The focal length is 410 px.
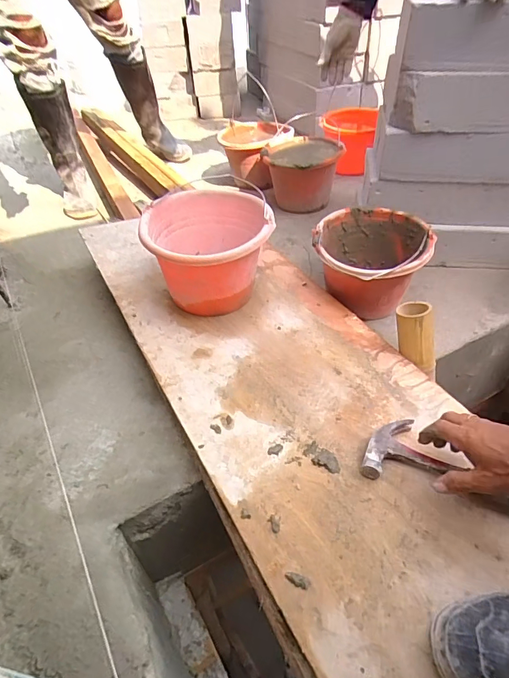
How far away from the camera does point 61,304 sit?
0.973 m

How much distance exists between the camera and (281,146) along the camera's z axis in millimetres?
1282

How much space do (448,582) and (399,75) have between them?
815 millimetres

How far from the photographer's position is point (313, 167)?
1.135 m

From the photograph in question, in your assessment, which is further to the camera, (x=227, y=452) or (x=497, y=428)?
(x=227, y=452)

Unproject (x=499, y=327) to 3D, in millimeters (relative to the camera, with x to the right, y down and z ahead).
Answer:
(500, -23, 839)

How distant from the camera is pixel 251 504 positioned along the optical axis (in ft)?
1.655

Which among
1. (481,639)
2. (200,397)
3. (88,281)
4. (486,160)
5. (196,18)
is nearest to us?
(481,639)

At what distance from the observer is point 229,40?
6.813 feet

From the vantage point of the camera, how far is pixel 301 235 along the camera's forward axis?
3.711 feet

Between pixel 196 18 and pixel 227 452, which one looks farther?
pixel 196 18

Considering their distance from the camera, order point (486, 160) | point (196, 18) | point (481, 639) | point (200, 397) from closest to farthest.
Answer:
point (481, 639) → point (200, 397) → point (486, 160) → point (196, 18)

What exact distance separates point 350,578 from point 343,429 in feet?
0.634

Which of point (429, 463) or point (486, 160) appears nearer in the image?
point (429, 463)

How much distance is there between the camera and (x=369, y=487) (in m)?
0.522

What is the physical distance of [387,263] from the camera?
3.081 ft

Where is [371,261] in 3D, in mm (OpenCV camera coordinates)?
(270, -179, 948)

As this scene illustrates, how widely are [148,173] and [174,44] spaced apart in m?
1.141

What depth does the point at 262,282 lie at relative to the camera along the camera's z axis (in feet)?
2.806

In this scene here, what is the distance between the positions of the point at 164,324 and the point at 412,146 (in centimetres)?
60.6

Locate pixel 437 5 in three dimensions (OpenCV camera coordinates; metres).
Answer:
(0.305, -0.557, 0.686)

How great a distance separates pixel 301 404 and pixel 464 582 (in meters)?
0.284

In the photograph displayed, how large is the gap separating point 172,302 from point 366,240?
0.463m
